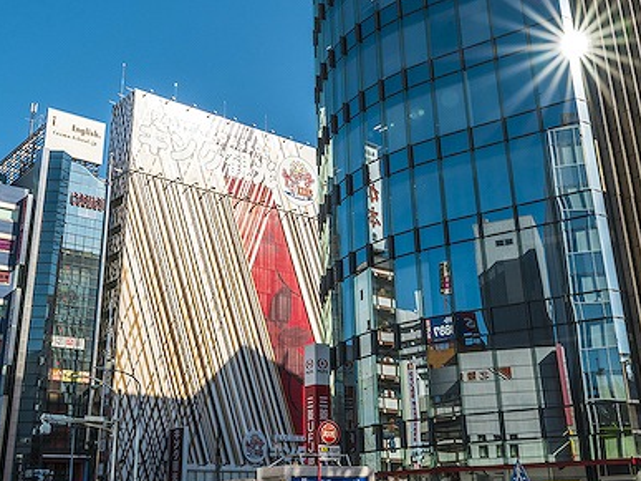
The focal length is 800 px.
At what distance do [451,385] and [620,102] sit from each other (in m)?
12.8

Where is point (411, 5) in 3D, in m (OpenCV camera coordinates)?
(4.06, -10.55, 34.74)

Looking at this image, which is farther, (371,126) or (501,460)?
(371,126)

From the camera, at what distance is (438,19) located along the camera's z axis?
33742mm

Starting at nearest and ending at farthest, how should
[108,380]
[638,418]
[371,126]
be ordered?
[638,418] → [371,126] → [108,380]

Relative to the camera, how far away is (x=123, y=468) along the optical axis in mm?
69688

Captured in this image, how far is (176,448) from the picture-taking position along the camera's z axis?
72.2 meters

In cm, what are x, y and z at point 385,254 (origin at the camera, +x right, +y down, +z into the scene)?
(263, 46, 3281)

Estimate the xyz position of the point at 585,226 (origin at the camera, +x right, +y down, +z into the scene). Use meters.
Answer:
(9.49, -0.61, 28.77)

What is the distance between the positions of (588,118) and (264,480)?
18384 millimetres

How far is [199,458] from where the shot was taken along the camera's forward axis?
72.6 meters

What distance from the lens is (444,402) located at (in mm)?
29958

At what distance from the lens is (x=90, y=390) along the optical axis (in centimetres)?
8058

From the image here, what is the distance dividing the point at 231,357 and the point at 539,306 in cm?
5329

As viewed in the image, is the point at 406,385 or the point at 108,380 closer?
the point at 406,385

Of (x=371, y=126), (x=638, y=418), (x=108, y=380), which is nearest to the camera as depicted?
(x=638, y=418)

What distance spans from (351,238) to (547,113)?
9793 millimetres

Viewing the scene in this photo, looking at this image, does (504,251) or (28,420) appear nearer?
(504,251)

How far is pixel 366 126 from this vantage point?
3517 cm

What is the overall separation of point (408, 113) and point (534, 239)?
8014mm

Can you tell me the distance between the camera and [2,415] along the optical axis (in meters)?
78.7

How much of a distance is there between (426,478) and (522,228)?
982 cm

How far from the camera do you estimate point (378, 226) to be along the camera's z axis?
110ft
